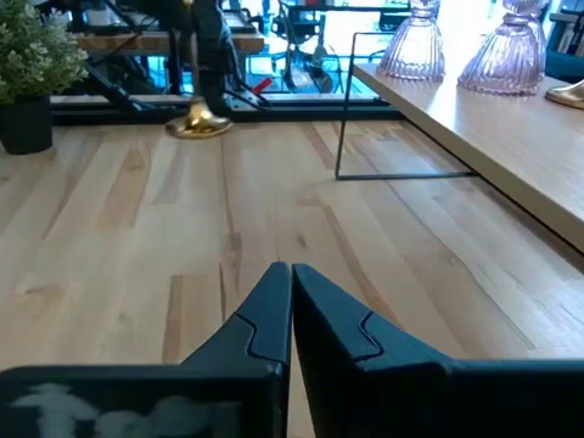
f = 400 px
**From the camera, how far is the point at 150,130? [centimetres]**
Around 65.1 cm

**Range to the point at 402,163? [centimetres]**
Around 59.0 cm

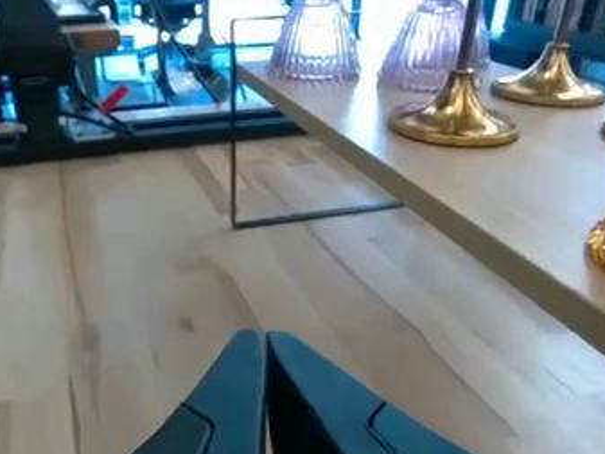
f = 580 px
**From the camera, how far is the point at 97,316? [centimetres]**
Around 39.9 cm

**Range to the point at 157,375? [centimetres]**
Around 34.9 cm

